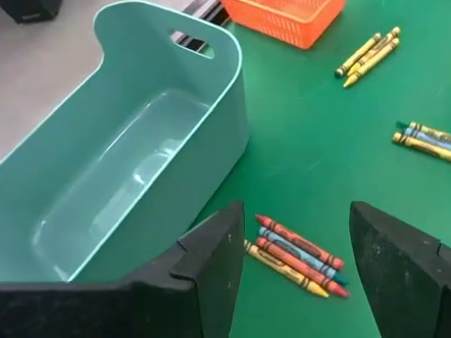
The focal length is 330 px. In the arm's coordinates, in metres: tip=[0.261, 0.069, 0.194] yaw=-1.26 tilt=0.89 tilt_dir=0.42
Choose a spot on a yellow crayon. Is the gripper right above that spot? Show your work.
Yellow crayon: pixel (255, 251)
Going straight down, the gripper lands at: (315, 299)
Offset right in the picture ≈ -0.051 m
Offset up in the picture ≈ 0.042 m
Picture right, in the arm's axes = (cos(yaw), sin(yaw)) = (cos(-1.26), sin(-1.26)) = (0.306, -0.952)
Picture up, in the arm's axes = (-sin(yaw), cos(yaw)) = (0.952, 0.306)
Move = offset right · picture right + offset up · picture up = -0.051 · (0.306, -0.952) + 0.042 · (0.952, 0.306) = (0.024, 0.061) m
Goal = tip + move = (0.261, 0.069) + (0.024, 0.061) = (0.285, 0.130) m
Distance to move = √(0.024² + 0.061²) = 0.066 m
Lined up (within 0.02 m)? 0.066 ≥ 0.02, so no
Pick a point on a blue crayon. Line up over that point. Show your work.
Blue crayon: pixel (296, 251)
Going straight down, the gripper lands at: (315, 299)
Offset right in the picture ≈ -0.013 m
Offset up in the picture ≈ 0.040 m
Picture right, in the arm's axes = (cos(yaw), sin(yaw)) = (cos(-1.26), sin(-1.26)) = (0.306, -0.952)
Picture up, in the arm's axes = (-sin(yaw), cos(yaw)) = (0.952, 0.306)
Move = offset right · picture right + offset up · picture up = -0.013 · (0.306, -0.952) + 0.040 · (0.952, 0.306) = (0.034, 0.025) m
Goal = tip + move = (0.261, 0.069) + (0.034, 0.025) = (0.295, 0.094) m
Distance to move = √(0.034² + 0.025²) = 0.042 m
Already lined up (within 0.02 m)? 0.042 ≥ 0.02, so no
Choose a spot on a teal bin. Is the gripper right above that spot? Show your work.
Teal bin: pixel (135, 149)
Going straight down, the gripper lands at: (315, 299)
Offset right in the picture ≈ -0.194 m
Offset up in the picture ≈ 0.164 m
Picture right, in the arm's axes = (cos(yaw), sin(yaw)) = (cos(-1.26), sin(-1.26)) = (0.306, -0.952)
Picture up, in the arm's axes = (-sin(yaw), cos(yaw)) = (0.952, 0.306)
Move = offset right · picture right + offset up · picture up = -0.194 · (0.306, -0.952) + 0.164 · (0.952, 0.306) = (0.097, 0.235) m
Goal = tip + move = (0.261, 0.069) + (0.097, 0.235) = (0.358, 0.304) m
Distance to move = √(0.097² + 0.235²) = 0.254 m
Lined up (within 0.02 m)? 0.254 ≥ 0.02, so no
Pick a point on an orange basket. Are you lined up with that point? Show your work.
Orange basket: pixel (287, 2)
Going straight down, the gripper lands at: (315, 299)
Offset right in the picture ≈ -0.010 m
Offset up in the picture ≈ 0.382 m
Picture right, in the arm's axes = (cos(yaw), sin(yaw)) = (cos(-1.26), sin(-1.26)) = (0.306, -0.952)
Picture up, in the arm's axes = (-sin(yaw), cos(yaw)) = (0.952, 0.306)
Move = offset right · picture right + offset up · picture up = -0.010 · (0.306, -0.952) + 0.382 · (0.952, 0.306) = (0.361, 0.126) m
Goal = tip + move = (0.261, 0.069) + (0.361, 0.126) = (0.622, 0.195) m
Distance to move = √(0.361² + 0.126²) = 0.382 m
Lined up (within 0.02 m)? 0.382 ≥ 0.02, so no
